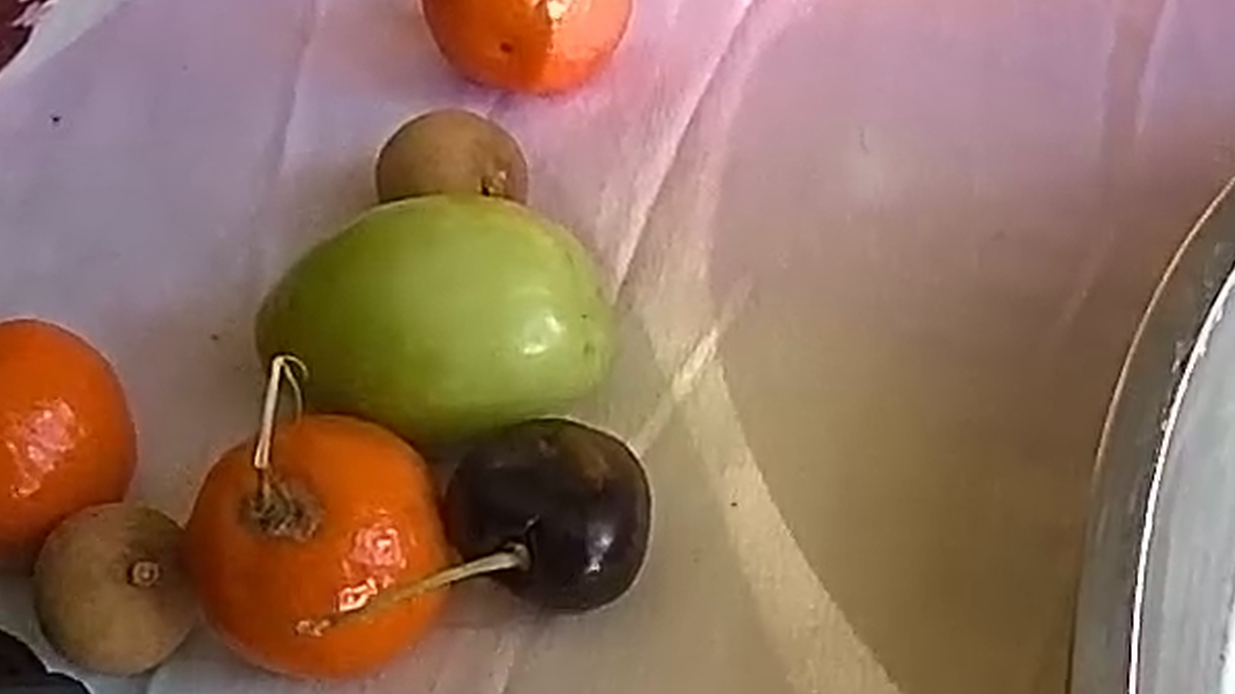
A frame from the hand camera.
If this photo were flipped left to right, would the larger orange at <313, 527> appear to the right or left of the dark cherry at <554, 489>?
right

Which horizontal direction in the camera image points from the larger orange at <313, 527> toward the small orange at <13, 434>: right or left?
left

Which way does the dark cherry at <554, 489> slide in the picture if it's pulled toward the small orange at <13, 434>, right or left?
left

